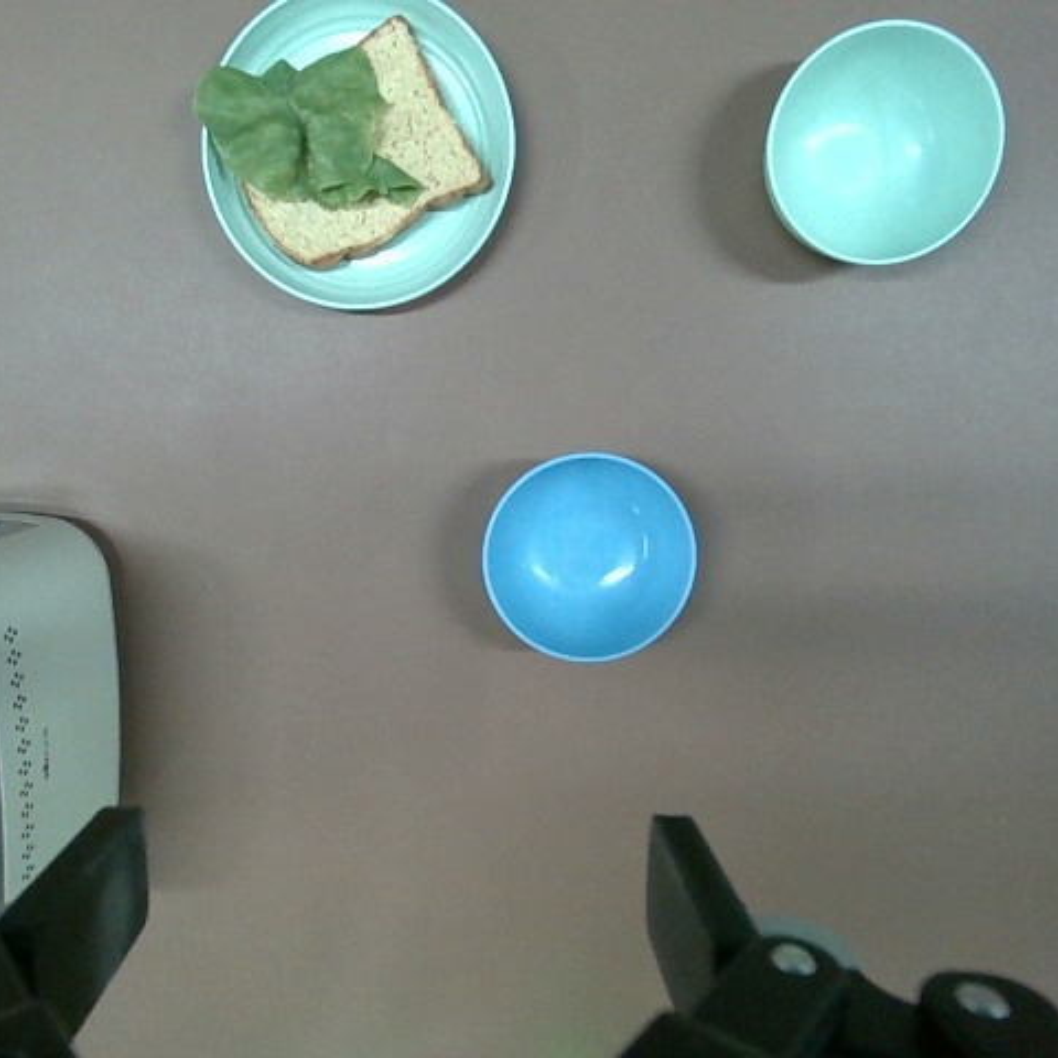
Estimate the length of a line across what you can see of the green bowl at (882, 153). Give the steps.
Actual size ≈ 13.2 cm
Opposite edges: (768, 142), (1003, 142)
Size in pixels = 1003 - 768 = 235 px
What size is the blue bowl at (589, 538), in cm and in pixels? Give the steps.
Actual size ≈ 13.7 cm
Opposite edges: (483, 557), (695, 557)
Size in pixels = 695 - 483 = 212 px
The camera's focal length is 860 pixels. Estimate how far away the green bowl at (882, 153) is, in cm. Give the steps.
Depth = focal length × actual size / size in pixels = 860 × 13.2 / 235 = 48.3 cm
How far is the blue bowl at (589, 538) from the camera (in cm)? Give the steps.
Depth = focal length × actual size / size in pixels = 860 × 13.7 / 212 = 55.6 cm
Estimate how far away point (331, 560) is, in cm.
60.7
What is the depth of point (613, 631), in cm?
56.5
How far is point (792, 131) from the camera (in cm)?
52.1
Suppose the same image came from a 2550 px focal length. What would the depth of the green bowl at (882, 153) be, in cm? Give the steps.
Depth = focal length × actual size / size in pixels = 2550 × 13.2 / 235 = 143.2 cm
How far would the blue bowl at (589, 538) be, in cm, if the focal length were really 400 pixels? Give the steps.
Depth = focal length × actual size / size in pixels = 400 × 13.7 / 212 = 25.8 cm
